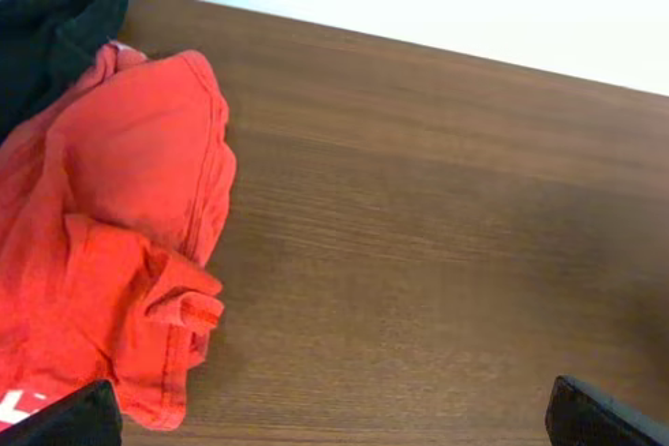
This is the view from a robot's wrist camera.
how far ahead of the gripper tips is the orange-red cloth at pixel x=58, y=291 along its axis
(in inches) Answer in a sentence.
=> Ignoring sideways offset, the orange-red cloth at pixel x=58, y=291 is ahead of the fingertips along the gripper's pointing direction by 5.7 in.
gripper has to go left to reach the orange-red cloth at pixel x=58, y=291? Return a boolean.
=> True
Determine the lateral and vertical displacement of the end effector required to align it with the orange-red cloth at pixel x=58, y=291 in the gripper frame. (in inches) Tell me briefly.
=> Move the gripper 6.3 in left and 2.5 in down.
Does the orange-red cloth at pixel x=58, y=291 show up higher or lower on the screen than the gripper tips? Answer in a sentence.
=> In the photo, the orange-red cloth at pixel x=58, y=291 appears higher than the gripper tips.
